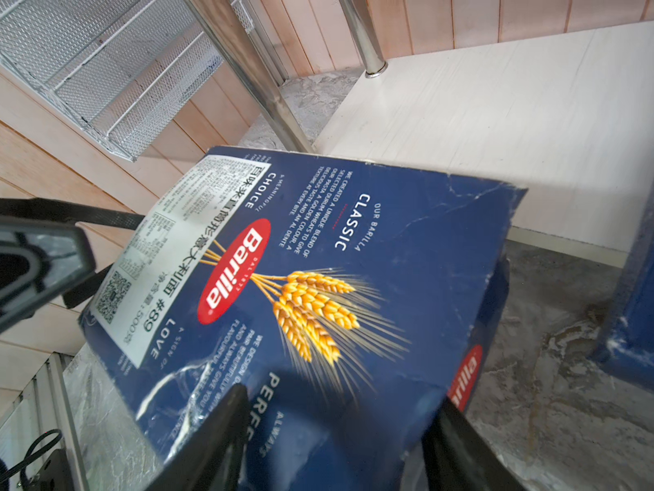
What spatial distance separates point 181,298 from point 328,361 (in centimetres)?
8.5

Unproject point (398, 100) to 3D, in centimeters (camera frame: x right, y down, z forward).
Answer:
(8.1, -15.2, 30.6)

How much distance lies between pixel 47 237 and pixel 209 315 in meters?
0.06

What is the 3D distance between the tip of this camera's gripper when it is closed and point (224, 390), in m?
0.04

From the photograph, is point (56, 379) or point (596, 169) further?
point (56, 379)

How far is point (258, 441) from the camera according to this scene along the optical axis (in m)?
0.09

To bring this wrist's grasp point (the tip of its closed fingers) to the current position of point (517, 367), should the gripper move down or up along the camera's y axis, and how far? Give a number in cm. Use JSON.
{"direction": "down", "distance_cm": 3.3}

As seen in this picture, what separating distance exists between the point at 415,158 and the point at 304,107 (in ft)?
1.24

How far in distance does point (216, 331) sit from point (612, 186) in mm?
238

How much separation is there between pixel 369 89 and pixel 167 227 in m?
0.29

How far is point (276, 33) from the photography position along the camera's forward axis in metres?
0.62

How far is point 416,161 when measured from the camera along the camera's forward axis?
24.9 cm

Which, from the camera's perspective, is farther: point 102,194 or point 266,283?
point 102,194

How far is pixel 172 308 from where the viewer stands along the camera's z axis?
135mm

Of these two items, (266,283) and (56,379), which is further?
(56,379)

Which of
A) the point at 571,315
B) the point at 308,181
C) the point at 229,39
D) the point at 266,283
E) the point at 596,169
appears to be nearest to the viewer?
the point at 266,283

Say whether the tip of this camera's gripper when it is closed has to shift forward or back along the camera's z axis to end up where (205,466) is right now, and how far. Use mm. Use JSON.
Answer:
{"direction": "back", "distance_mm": 29}

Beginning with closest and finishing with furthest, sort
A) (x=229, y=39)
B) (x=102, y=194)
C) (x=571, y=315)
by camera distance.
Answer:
(x=571, y=315)
(x=229, y=39)
(x=102, y=194)

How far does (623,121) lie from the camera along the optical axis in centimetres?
18.1

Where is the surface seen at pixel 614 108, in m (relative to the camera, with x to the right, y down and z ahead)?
(0.201, -0.089, 0.187)

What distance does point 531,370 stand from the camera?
19.3cm

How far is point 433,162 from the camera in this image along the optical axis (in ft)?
0.79

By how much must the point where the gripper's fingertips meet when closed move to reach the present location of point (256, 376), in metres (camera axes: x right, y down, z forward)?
(-0.028, -0.005, 0.006)

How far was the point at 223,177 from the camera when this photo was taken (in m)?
0.18

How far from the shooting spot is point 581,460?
16.3cm

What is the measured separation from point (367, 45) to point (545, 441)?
391mm

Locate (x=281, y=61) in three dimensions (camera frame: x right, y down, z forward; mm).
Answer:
(-114, -427, 681)
